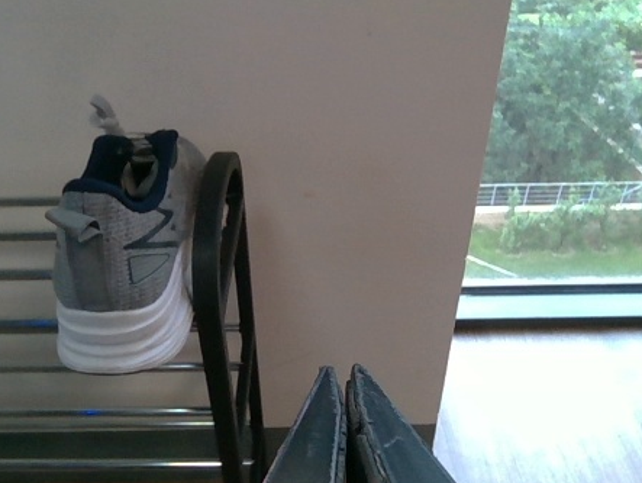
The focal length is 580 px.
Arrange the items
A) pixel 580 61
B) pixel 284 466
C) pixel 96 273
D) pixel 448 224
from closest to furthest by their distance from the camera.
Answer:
pixel 284 466 → pixel 96 273 → pixel 448 224 → pixel 580 61

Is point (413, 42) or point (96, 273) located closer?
point (96, 273)

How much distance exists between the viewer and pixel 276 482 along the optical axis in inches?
2.71

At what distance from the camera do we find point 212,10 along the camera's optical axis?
463mm

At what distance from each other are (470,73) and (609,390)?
782 millimetres

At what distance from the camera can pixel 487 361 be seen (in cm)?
110.9

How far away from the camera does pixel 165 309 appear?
0.328 meters

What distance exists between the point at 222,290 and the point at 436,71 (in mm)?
269

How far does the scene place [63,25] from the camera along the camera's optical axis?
0.463 meters

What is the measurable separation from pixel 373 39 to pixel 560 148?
2.221 ft

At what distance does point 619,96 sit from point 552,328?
465 mm

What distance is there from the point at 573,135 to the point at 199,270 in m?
0.866

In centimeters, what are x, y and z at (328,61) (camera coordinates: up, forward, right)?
(15.2, 49.2, 0.6)

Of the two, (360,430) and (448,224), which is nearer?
(360,430)

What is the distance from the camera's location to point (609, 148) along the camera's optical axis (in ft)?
3.434

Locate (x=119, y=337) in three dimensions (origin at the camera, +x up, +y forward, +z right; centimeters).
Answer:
(-5.2, 30.8, -11.0)

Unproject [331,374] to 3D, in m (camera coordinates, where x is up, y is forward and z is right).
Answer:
(-0.021, 0.092, 0.002)

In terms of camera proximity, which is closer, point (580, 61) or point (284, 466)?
point (284, 466)

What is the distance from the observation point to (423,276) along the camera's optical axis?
2.046 ft

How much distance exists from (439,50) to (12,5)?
0.351 metres

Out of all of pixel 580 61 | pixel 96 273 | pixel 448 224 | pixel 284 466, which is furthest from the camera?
pixel 580 61

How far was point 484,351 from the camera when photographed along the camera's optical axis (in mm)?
1133

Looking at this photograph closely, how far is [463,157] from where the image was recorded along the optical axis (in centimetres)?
55.2
